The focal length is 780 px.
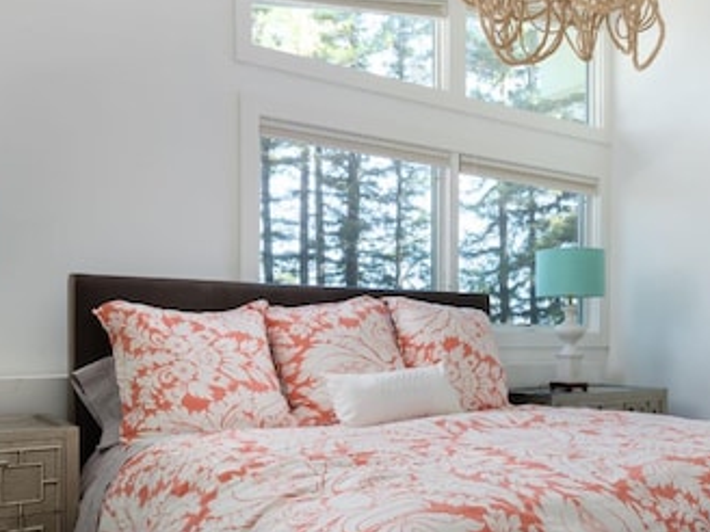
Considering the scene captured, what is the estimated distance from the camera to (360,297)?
10.2 ft

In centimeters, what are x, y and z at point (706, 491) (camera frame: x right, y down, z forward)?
(73, 47, 152)

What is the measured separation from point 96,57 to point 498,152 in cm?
193

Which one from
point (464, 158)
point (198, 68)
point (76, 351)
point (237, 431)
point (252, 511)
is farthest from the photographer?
point (464, 158)

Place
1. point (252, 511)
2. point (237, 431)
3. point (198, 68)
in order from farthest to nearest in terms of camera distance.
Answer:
point (198, 68) → point (237, 431) → point (252, 511)

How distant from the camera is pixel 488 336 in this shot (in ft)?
10.2

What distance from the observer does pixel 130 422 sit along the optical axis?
7.55ft

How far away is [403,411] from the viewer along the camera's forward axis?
248cm

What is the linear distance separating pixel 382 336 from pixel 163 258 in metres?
0.87

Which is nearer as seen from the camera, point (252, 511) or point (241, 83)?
point (252, 511)

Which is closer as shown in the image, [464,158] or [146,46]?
[146,46]

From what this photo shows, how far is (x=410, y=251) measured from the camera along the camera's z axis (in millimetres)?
3715

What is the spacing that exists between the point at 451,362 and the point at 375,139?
1.18 metres

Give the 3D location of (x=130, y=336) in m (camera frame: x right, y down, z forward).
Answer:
(-0.67, 0.22, 2.44)

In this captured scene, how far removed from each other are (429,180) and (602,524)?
2637 mm

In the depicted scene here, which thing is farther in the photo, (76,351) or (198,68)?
(198,68)

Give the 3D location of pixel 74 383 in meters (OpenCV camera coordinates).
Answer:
(-0.91, 0.39, 2.63)

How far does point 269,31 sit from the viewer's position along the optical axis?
11.1 feet

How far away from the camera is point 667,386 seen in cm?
396

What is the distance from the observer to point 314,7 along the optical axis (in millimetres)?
3496

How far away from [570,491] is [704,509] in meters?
0.33

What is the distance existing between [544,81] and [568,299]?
1235 millimetres

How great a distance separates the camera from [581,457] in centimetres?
171
